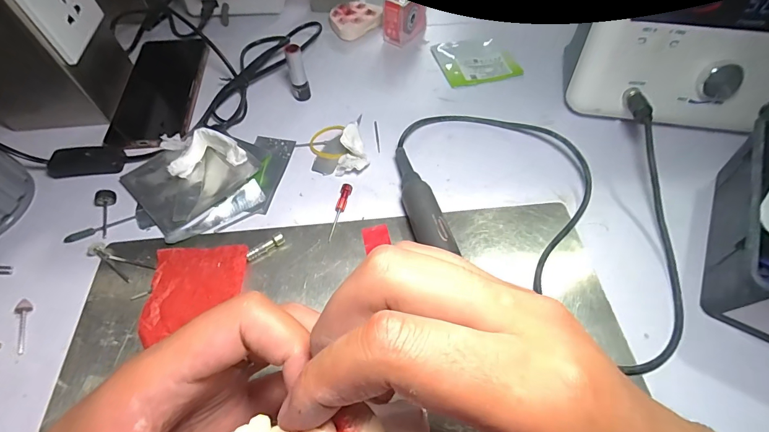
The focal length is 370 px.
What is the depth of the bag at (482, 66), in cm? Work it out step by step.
Opposite edges: (430, 47), (523, 73)
Physical size: about 11.7 cm
Apparent size = sqrt((523 - 430)^2 + (73 - 47)^2) = 97 px
Distance = focal length * physical size / apparent size = 370 * 11.7 / 97 = 44.6 cm
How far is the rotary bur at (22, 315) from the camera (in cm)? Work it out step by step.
Opposite edges: (28, 300), (17, 353)
Physical size: about 4.1 cm
Apparent size = sqrt((28 - 17)^2 + (353 - 300)^2) = 54 px
Distance = focal length * physical size / apparent size = 370 * 4.1 / 54 = 28.1 cm
